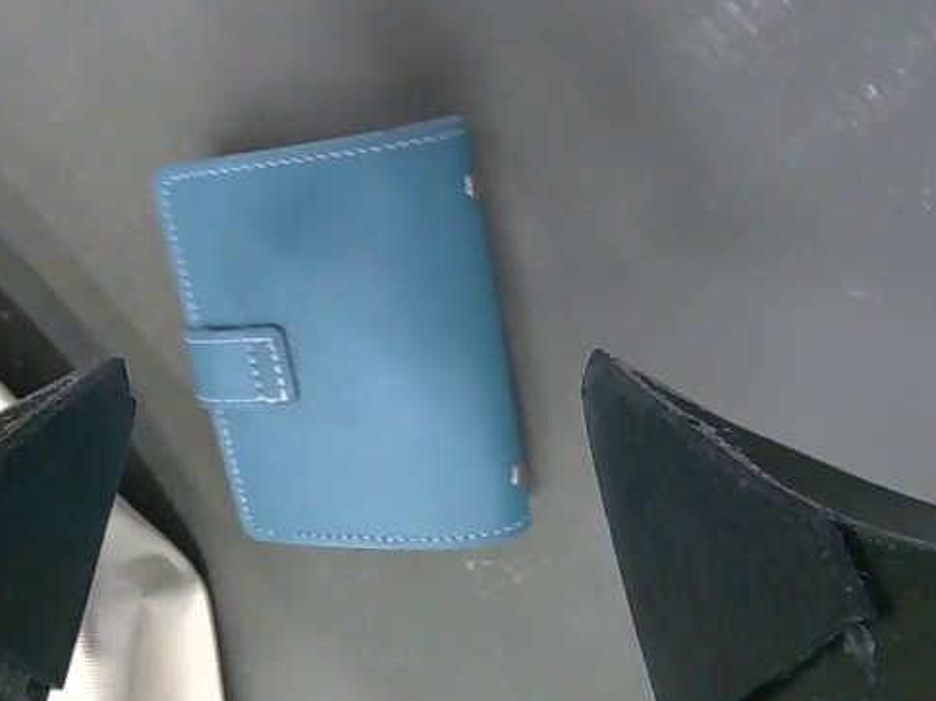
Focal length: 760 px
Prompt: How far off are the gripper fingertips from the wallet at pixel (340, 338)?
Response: 3.4 cm

